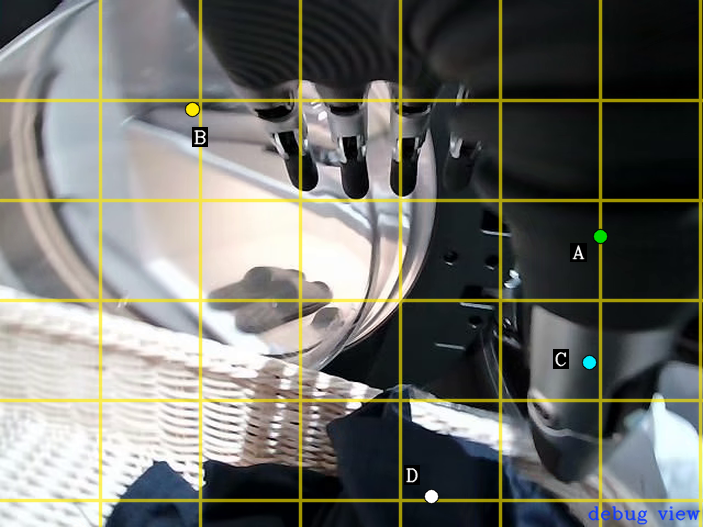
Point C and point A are 3 centimetres apart.
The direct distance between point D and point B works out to 23 centimetres.
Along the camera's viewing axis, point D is 12 centimetres out.
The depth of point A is 5 centimetres.
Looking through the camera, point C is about 7 centimetres away.
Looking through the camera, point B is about 20 centimetres away.
